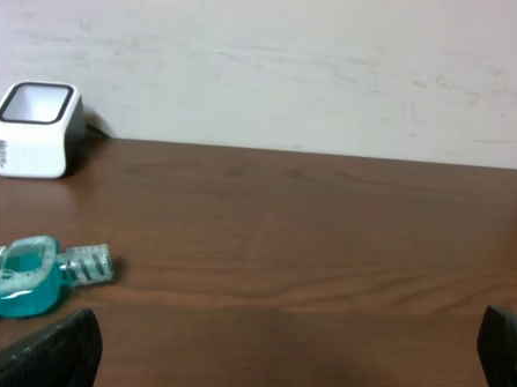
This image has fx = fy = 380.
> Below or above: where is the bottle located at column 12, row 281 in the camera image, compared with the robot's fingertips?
above
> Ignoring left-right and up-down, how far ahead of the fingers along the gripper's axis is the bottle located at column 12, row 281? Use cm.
14.4 cm
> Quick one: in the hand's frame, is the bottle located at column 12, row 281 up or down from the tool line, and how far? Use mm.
86 mm down
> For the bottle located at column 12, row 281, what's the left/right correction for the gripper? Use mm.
194 mm to the left
